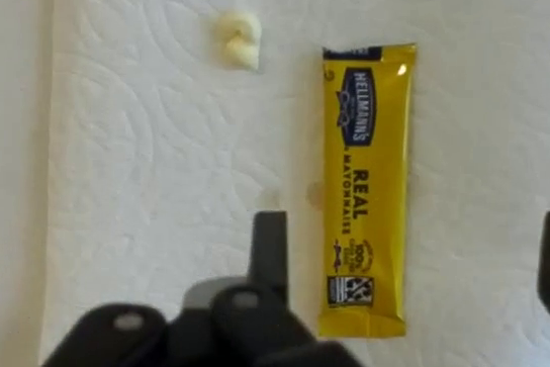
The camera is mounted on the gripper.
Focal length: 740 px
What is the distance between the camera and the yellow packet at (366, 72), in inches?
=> 9.2in
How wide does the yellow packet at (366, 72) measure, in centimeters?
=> 2.6cm
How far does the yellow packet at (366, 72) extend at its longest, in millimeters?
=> 99mm
